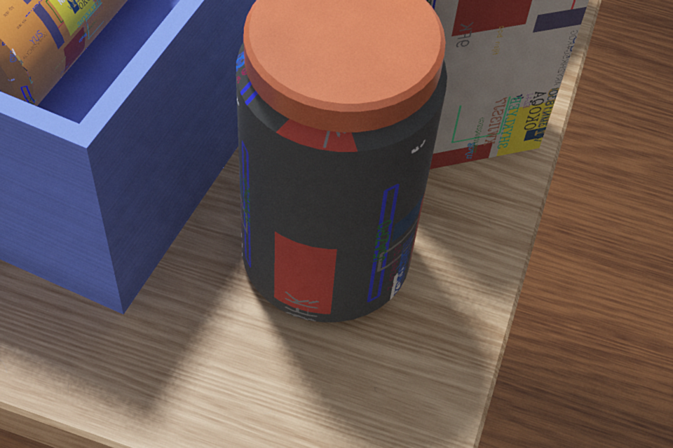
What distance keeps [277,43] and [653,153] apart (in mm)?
1517

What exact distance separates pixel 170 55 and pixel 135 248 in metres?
0.092

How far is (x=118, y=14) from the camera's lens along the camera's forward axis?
22.96 inches

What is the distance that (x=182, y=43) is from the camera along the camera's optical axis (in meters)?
0.423

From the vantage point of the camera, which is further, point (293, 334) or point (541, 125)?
point (541, 125)

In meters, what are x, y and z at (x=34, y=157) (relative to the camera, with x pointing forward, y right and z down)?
(0.402, -0.116, -0.025)

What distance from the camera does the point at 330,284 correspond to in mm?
447

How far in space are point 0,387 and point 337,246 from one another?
0.529 ft

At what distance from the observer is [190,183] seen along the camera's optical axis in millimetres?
493

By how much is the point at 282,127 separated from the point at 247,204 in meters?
0.070

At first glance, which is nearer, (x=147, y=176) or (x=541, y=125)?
(x=147, y=176)

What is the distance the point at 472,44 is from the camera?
46.5cm

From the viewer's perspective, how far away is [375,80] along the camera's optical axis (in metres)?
0.367

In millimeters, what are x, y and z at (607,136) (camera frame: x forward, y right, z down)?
(1800, 466, -150)

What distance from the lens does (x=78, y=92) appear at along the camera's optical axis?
0.549m

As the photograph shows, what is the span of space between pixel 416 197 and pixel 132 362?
14.7 centimetres

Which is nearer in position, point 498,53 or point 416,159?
point 416,159

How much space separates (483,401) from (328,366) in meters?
0.070

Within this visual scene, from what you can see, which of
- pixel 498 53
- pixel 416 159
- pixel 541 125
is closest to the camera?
pixel 416 159

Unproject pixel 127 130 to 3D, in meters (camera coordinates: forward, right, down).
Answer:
(0.406, -0.081, -0.036)

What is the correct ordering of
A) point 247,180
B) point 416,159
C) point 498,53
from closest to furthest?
point 416,159, point 247,180, point 498,53

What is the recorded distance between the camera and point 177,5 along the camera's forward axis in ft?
1.390

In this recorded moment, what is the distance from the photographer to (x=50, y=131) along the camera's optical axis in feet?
1.255
